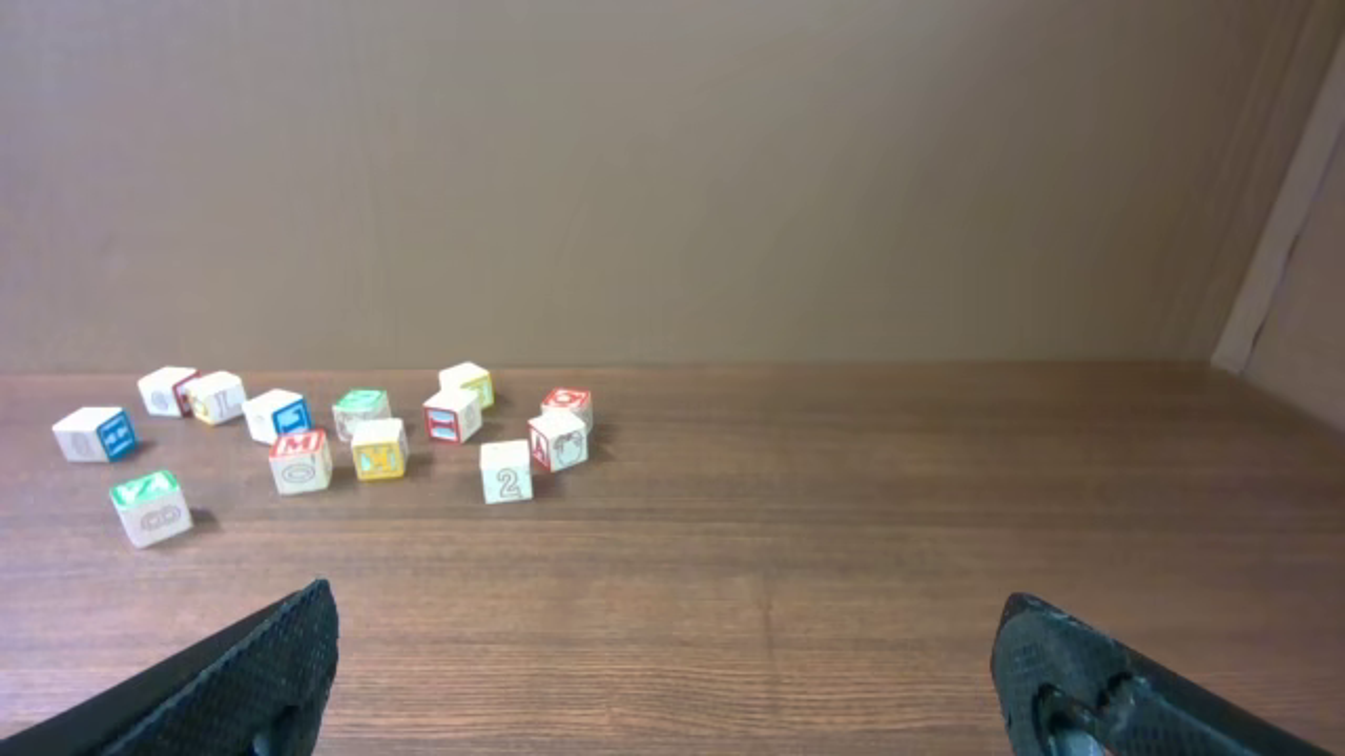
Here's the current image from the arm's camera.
In the camera image, which way does the gripper travel when it goes straight from the yellow-faced cube @ [381, 433] over to the green-faced cube @ [148, 496]: left or right? Left.
To nest the yellow-faced cube @ [381, 433] onto the green-faced cube @ [148, 496], which horizontal direction must the yellow-faced cube @ [381, 433] move as the camera sees it: right or left? Left.
